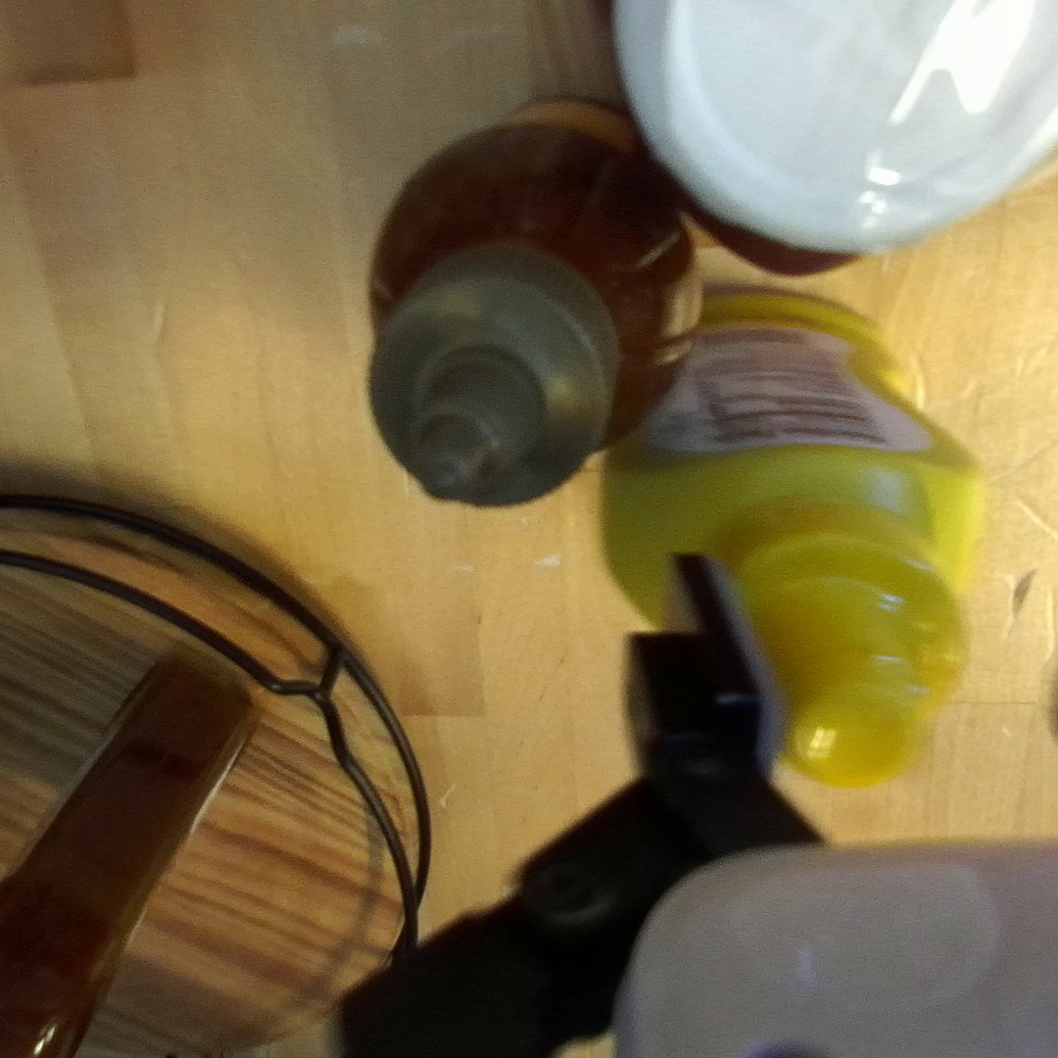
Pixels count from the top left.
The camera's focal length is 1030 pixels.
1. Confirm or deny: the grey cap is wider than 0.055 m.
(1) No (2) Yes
(1) No
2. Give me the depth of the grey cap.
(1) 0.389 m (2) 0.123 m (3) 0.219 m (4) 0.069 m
(2) 0.123 m
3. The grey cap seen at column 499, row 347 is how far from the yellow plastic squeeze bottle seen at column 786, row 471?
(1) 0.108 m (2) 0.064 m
(2) 0.064 m
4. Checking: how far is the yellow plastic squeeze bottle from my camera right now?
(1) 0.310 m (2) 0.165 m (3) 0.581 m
(2) 0.165 m
